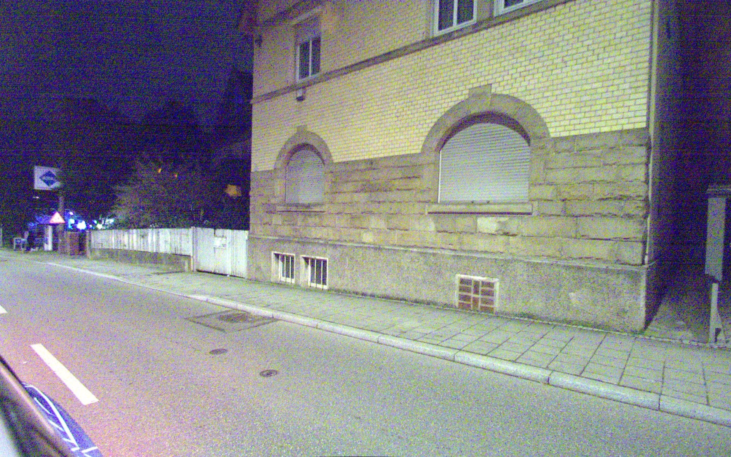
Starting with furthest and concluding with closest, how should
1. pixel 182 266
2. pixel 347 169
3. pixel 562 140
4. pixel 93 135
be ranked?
1. pixel 93 135
2. pixel 182 266
3. pixel 347 169
4. pixel 562 140

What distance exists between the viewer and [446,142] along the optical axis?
705 centimetres

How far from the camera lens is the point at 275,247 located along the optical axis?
1006 cm

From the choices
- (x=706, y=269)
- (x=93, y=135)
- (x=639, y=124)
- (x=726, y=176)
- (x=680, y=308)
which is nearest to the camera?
(x=639, y=124)

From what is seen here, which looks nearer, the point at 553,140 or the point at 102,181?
the point at 553,140

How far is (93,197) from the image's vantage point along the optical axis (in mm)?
29594

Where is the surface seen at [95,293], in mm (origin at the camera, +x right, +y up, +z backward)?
(-6812, -1646, -9804)

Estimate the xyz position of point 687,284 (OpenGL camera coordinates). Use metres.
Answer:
(7.20, -1.22, -8.35)

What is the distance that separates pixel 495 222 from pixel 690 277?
6450 mm

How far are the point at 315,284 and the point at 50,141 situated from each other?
1076 inches

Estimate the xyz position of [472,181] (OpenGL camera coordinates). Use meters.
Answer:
(1.98, 0.78, -6.71)

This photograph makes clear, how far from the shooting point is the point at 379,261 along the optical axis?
25.5 feet

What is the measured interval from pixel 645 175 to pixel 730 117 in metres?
16.5

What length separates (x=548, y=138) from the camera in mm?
5650

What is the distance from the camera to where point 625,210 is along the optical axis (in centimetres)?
509

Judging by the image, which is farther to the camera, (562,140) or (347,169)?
(347,169)

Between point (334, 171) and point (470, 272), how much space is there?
3864 millimetres

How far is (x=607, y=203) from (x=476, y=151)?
221cm

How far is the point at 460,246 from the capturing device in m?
6.63

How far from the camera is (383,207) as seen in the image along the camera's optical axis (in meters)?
7.70

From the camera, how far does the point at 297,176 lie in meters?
9.90

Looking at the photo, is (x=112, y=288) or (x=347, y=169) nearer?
(x=347, y=169)

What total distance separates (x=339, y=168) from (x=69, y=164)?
91.1 feet
